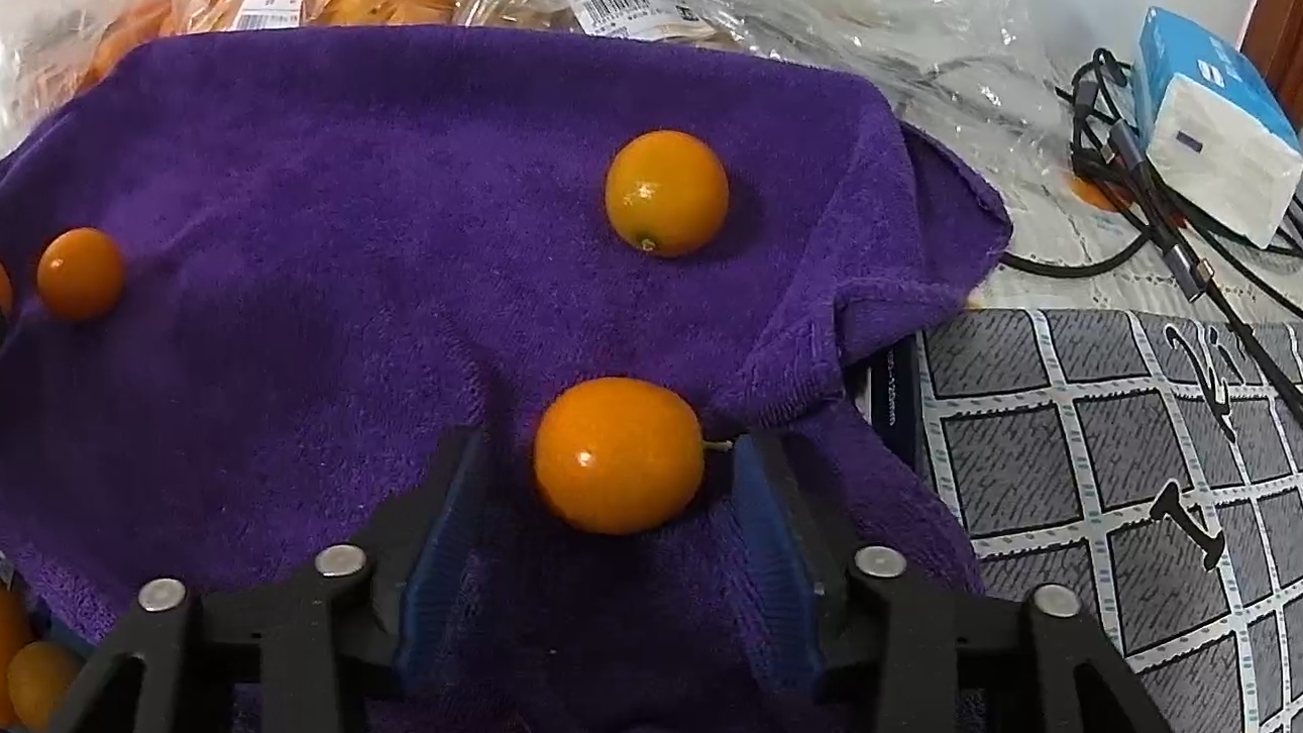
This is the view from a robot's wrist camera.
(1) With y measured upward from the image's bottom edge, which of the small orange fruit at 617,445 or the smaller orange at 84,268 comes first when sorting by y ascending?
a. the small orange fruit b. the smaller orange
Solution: a.
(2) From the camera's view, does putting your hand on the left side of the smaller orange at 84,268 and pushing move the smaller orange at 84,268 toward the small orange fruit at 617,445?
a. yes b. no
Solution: a.
